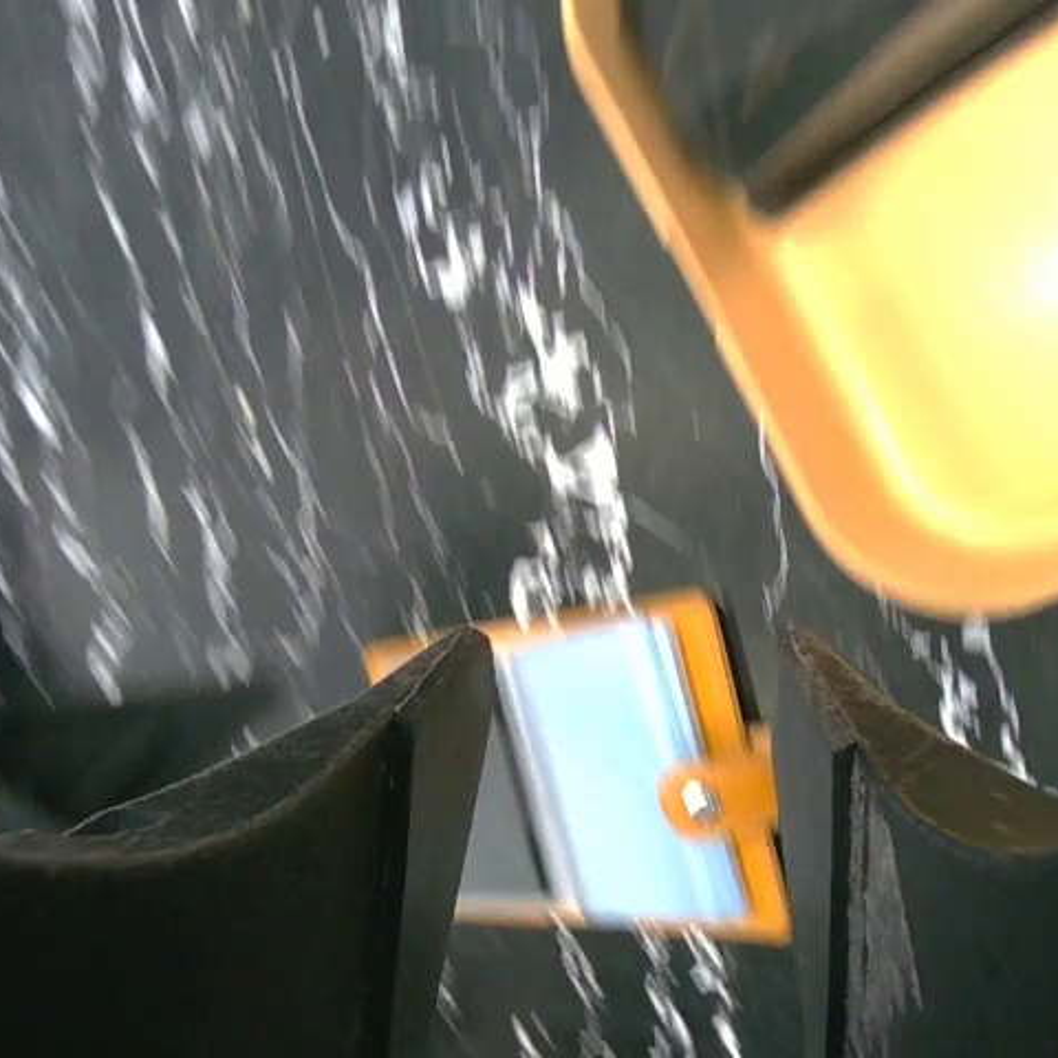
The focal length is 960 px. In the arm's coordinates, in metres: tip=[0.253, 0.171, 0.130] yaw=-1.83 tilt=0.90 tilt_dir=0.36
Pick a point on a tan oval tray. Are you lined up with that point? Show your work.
Tan oval tray: pixel (1026, 314)
Going straight down, the gripper lands at: (910, 537)
Gap right in the image ~ 0.025 m
Gap up in the image ~ 0.054 m
Image right, in the arm's axes = (cos(yaw), sin(yaw)) = (cos(-1.83), sin(-1.83)) = (-0.256, -0.967)
Image up, in the arm's axes = (-sin(yaw), cos(yaw)) = (0.967, -0.256)
Move = gap right * image right + gap up * image up = 0.025 * (-0.256, -0.967) + 0.054 * (0.967, -0.256) = (0.046, -0.038) m
New position = tip + move = (0.253, 0.171) + (0.046, -0.038) = (0.299, 0.133) m
Distance to move = sqrt(0.046**2 + (-0.038)**2) = 0.060 m
Lined up (within 0.02 m)? 0.060 >= 0.02, so no
